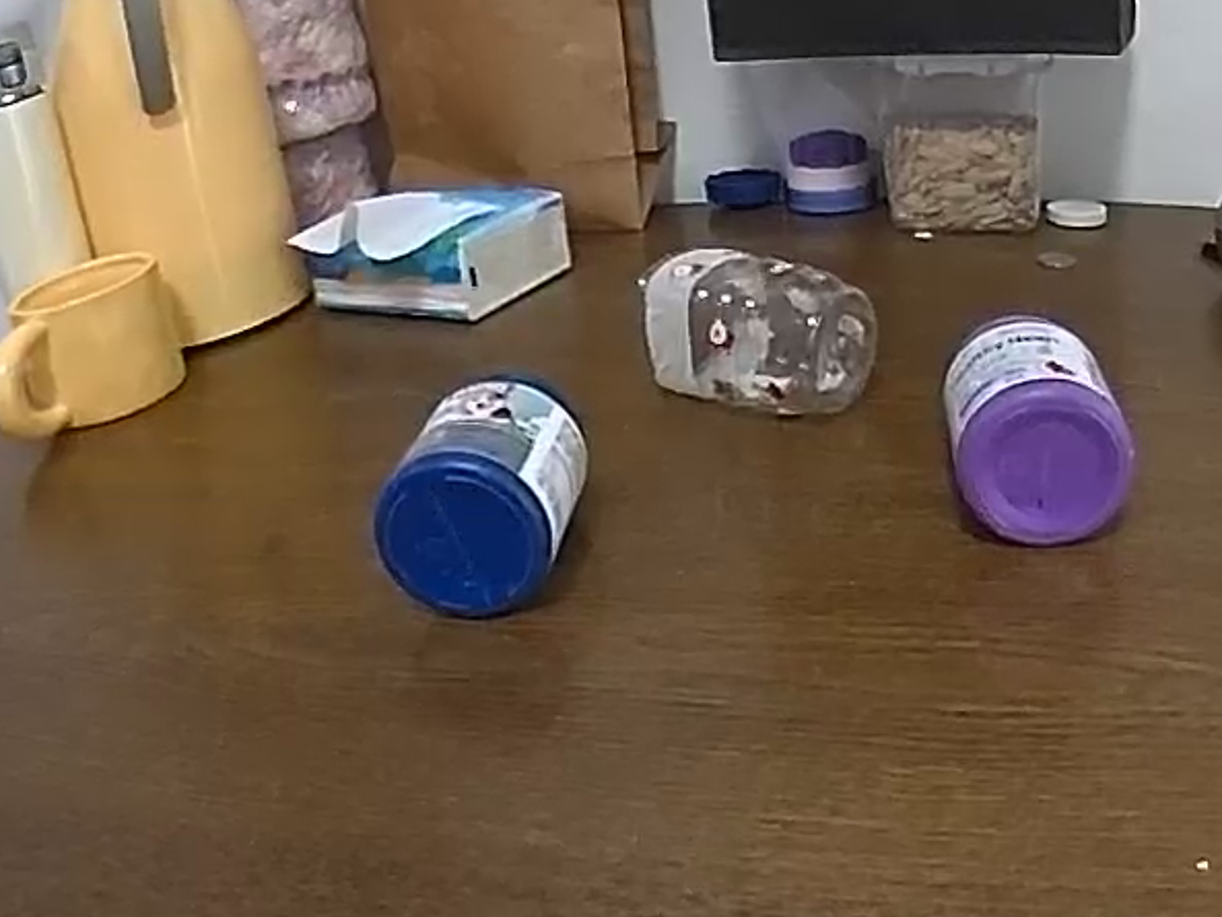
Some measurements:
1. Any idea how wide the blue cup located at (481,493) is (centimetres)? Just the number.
6.3
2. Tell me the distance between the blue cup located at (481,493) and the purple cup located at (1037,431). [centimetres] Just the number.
18.7
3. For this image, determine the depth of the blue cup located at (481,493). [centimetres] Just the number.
40.7
